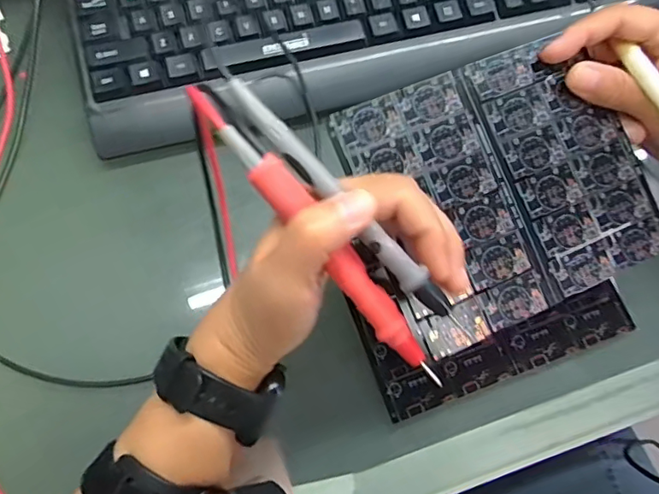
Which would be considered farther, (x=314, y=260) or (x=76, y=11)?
(x=76, y=11)

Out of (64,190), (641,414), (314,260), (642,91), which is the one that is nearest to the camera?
(314,260)

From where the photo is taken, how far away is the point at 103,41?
1.173ft

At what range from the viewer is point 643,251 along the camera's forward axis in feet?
1.030

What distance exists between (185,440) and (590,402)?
248mm

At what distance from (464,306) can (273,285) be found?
0.125 meters

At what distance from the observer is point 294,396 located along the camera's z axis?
33.0 centimetres

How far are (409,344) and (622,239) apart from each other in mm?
162

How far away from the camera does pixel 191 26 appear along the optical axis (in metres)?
0.363

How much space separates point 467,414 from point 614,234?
0.137 meters

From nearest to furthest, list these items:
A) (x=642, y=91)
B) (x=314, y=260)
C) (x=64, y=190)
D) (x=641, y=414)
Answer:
(x=314, y=260) < (x=642, y=91) < (x=641, y=414) < (x=64, y=190)

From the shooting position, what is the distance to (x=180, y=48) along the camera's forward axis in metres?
0.360

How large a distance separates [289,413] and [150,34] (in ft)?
0.871

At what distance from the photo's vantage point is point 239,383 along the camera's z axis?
25.1 cm

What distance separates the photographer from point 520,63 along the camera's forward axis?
310 mm

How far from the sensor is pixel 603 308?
0.345 meters

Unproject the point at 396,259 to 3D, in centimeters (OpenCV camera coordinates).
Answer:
(2.8, 0.5, 22.2)

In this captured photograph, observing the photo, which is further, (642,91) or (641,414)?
(641,414)

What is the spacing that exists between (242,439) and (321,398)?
7.7 cm

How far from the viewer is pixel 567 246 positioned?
0.997 feet

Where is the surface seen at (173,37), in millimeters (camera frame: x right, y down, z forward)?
(-106, -142, 361)

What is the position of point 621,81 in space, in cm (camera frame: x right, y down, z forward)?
(16.3, -9.2, 30.0)

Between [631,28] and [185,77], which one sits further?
[185,77]
